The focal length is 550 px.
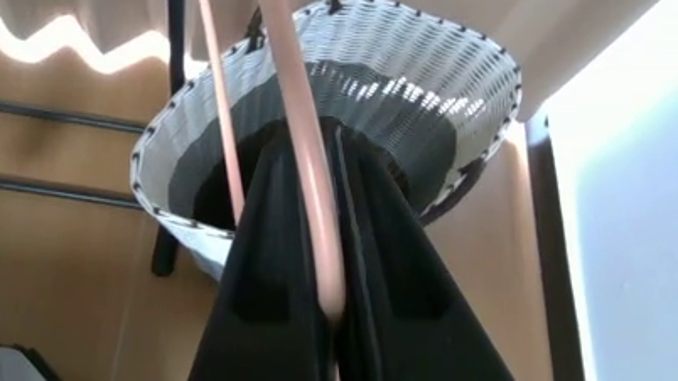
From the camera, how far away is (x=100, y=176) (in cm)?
99.3

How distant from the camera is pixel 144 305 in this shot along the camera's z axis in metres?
0.923

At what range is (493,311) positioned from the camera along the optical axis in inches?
40.67

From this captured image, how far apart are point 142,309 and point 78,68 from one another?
1.639ft

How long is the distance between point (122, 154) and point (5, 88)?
10.19 inches

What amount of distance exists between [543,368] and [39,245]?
0.921 meters

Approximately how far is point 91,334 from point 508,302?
0.740 meters

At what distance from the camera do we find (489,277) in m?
1.058

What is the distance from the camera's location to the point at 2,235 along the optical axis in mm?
903

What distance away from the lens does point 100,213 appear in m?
0.966

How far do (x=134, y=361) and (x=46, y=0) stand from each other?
718mm

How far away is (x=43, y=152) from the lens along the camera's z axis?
0.973 meters

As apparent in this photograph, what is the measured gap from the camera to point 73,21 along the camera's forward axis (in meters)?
1.061

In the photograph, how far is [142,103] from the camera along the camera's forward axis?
105.4 cm

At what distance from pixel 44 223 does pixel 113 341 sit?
24.8 centimetres

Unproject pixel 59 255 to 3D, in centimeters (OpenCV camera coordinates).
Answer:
(-49.4, 11.6, 92.2)

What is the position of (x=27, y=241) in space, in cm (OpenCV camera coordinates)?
(-55.0, 9.2, 91.2)

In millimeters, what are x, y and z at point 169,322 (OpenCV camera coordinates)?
(-293, 229, 925)
